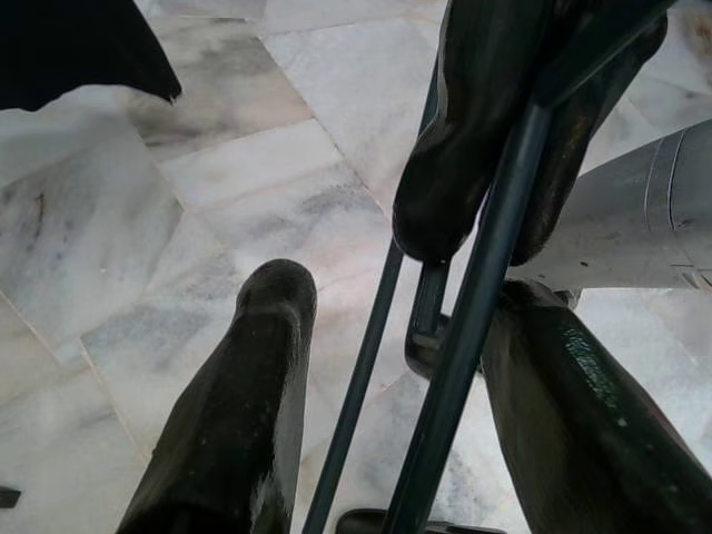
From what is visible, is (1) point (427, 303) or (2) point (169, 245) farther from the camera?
(2) point (169, 245)

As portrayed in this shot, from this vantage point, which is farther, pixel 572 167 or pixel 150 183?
pixel 150 183

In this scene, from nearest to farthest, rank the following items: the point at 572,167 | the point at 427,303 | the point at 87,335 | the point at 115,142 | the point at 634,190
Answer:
the point at 572,167
the point at 427,303
the point at 634,190
the point at 87,335
the point at 115,142

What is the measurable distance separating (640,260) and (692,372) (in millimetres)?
734

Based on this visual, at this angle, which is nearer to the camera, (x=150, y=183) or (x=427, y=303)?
(x=427, y=303)

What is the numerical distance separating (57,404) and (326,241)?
0.49 m

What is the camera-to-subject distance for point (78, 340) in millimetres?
722

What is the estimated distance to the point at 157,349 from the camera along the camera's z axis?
0.73m

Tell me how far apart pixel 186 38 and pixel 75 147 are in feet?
1.06

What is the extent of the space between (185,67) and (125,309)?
0.51 m

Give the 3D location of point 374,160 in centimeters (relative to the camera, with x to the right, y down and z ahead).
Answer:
(3.2, -20.9, 88.3)

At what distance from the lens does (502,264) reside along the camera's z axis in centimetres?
7.4

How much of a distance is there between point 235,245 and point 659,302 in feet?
2.61

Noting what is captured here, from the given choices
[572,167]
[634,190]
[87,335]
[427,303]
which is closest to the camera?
[572,167]

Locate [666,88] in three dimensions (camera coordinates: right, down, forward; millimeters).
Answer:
(720, -417, 1041)

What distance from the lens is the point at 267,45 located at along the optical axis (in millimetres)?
956

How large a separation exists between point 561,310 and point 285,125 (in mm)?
885

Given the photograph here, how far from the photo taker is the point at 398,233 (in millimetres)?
103

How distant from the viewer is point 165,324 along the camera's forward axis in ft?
2.44

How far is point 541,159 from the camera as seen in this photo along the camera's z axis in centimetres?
8.0

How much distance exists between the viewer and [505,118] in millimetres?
78

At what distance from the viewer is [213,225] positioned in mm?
809

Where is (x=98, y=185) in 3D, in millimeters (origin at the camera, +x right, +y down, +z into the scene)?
(-475, -151, 824)
